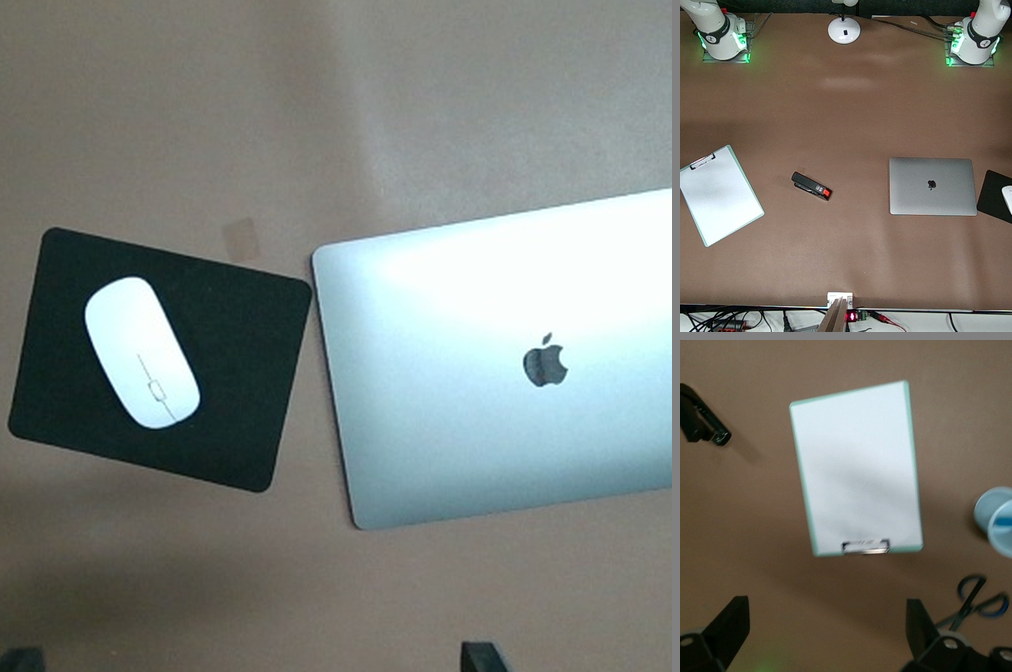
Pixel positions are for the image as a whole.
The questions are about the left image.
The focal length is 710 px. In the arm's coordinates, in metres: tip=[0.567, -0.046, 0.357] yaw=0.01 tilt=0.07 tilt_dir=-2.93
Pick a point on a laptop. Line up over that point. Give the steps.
Laptop: pixel (549, 353)
Where the gripper would land: (323, 427)
Offset right in the picture: about 0.163 m
Offset up in the picture: about 0.052 m
Picture right, in the arm's axes = (cos(yaw), sin(yaw)) = (cos(0.01), sin(0.01)) = (1.000, 0.010)
Picture up, in the arm's axes = (-sin(yaw), cos(yaw)) = (-0.010, 1.000)
Move = offset right * picture right + offset up * picture up = 0.163 * (1.000, 0.010) + 0.052 * (-0.010, 1.000) = (0.162, 0.054) m
Target = tip + move = (0.567, -0.046) + (0.162, 0.054) = (0.729, 0.008) m
Distance to move = sqrt(0.162^2 + 0.054^2) = 0.171 m
Lined up to begin with (within 0.02 m)? 0.171 >= 0.02, so no
